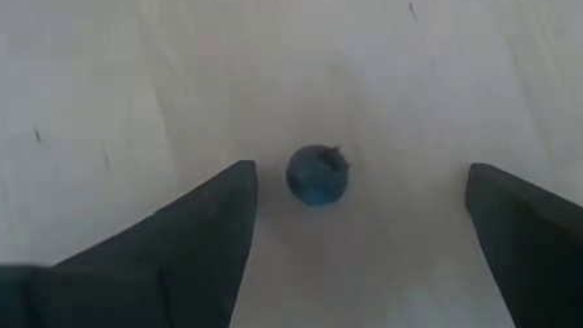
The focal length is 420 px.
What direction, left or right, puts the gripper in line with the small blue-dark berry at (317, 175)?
left
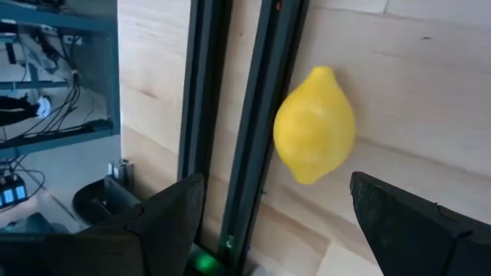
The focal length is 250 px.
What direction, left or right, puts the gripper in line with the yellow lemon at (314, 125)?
right
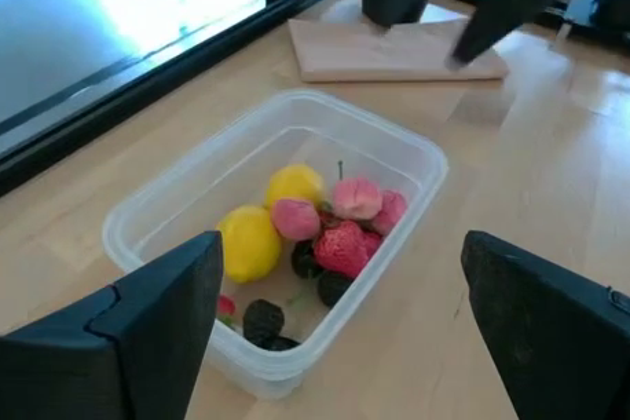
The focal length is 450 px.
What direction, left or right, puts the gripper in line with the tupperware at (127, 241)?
left
